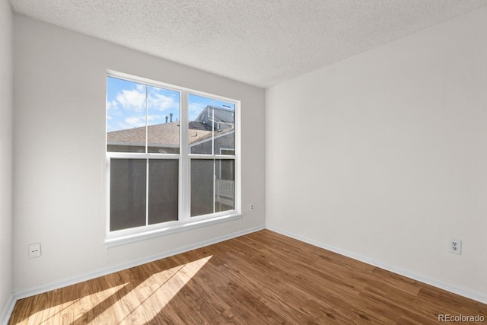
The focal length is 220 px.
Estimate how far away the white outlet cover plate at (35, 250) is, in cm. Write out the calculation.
Edges: (35, 243), (35, 257)
True size ≈ 13.4 cm
Apparent size = 257 − 243 = 14 px
Distance from the camera = focal length × true size / apparent size = 220 × 13.4 / 14 = 210.6 cm
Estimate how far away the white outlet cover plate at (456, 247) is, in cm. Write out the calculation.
Edges: (456, 239), (456, 254)
True size ≈ 13.7 cm
Apparent size = 254 − 239 = 15 px
Distance from the camera = focal length × true size / apparent size = 220 × 13.7 / 15 = 200.9 cm
